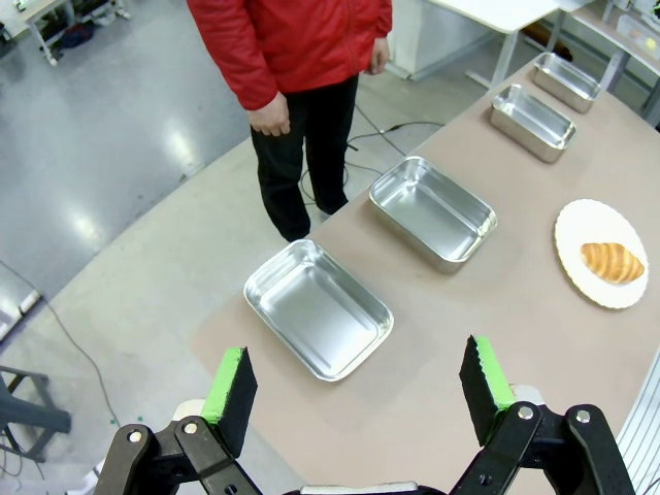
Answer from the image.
Input: What's the z-distance of the spot at pixel (219,295) from the camera? In m, please.
Output: Around 1.51 meters.
Input: What's the z-distance of the spot at pixel (473,229) from the camera? In m, please.
Output: Around 0.59 meters.
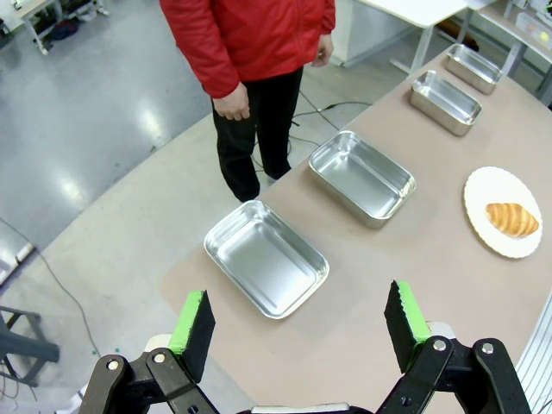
Input: What's the z-distance of the spot at pixel (511,166) from the camera? In m, please.
Output: Around 0.62 meters.
Input: What's the z-distance of the spot at pixel (267,390) from the camera? In m, please.
Output: Around 0.43 meters.
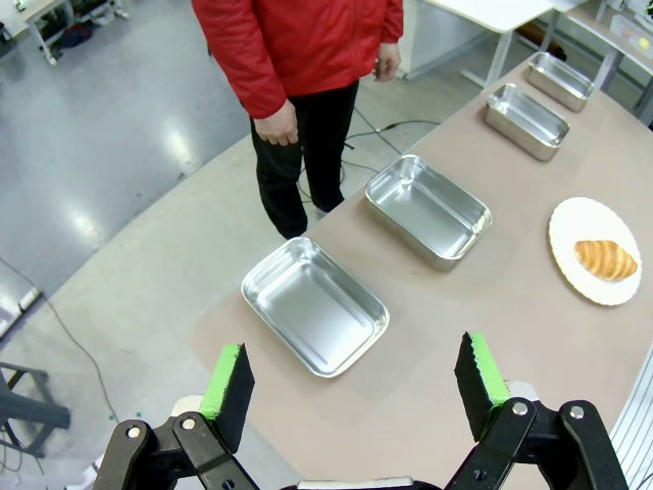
Input: What's the z-distance of the spot at pixel (438,297) from the camera? In m, please.
Output: Around 0.53 meters.
Input: What's the z-distance of the spot at pixel (541,263) from the camera? In m, please.
Output: Around 0.55 meters.
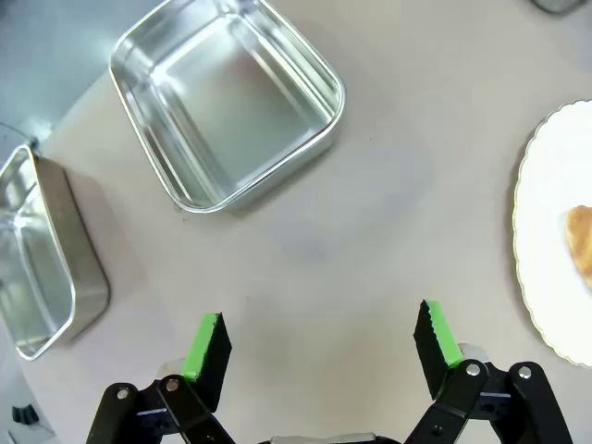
Input: What's the z-distance of the spot at pixel (79,127) from the camera? In m, please.
Output: Around 0.29 meters.
Input: What's the z-distance of the spot at pixel (191,81) from the camera? In m, please.
Output: Around 0.26 meters.
